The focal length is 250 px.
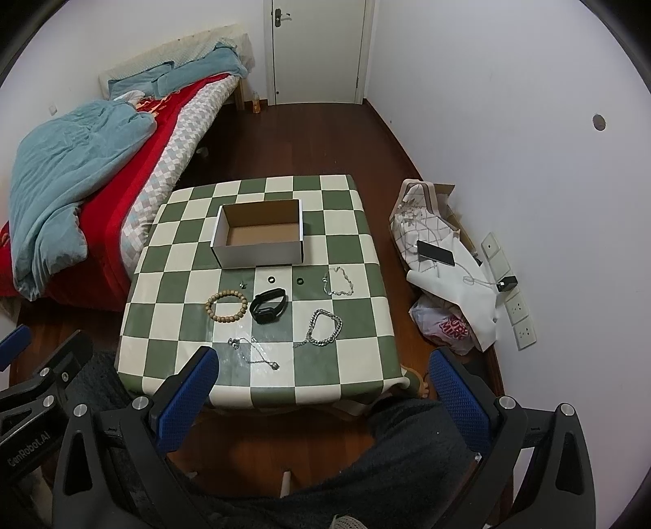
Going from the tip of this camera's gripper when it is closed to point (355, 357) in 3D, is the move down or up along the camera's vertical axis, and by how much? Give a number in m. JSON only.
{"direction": "down", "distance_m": 0.104}

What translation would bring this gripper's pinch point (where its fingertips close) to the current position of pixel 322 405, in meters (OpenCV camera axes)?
(-0.003, 0.195, 0.280)

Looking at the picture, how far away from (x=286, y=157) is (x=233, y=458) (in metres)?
1.60

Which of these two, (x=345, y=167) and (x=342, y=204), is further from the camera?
(x=345, y=167)

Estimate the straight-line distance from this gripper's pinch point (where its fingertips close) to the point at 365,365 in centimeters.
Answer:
31.5

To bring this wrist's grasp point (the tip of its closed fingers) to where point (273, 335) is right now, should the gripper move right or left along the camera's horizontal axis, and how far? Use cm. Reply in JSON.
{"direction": "left", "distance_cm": 9.1}

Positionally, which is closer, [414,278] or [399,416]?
[399,416]

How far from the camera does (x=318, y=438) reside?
687 millimetres

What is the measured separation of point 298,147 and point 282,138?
7.07 inches

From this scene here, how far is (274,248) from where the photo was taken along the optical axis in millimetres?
465

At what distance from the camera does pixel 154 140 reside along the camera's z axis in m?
0.75

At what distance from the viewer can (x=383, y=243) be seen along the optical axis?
1.13m

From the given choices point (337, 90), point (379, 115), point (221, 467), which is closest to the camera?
point (221, 467)

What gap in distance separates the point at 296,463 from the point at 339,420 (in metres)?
0.21

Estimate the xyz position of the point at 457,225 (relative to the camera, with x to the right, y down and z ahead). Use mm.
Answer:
(572, -221, 952)

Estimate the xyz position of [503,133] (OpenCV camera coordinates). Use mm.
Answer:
(632, -506, 606)

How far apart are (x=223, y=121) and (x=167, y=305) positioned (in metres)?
2.08

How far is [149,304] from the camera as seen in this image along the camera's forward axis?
0.45 metres

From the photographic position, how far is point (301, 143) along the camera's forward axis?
1.57m

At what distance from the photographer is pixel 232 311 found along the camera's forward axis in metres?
0.45

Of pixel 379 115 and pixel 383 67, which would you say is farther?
pixel 379 115

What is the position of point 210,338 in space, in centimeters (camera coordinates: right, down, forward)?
(-21.0, 11.4, 42.2)

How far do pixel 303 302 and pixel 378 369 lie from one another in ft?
0.60

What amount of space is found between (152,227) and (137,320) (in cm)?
27.4

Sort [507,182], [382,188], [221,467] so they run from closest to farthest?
[221,467], [507,182], [382,188]

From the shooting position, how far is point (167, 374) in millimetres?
375

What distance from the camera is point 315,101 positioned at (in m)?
2.03
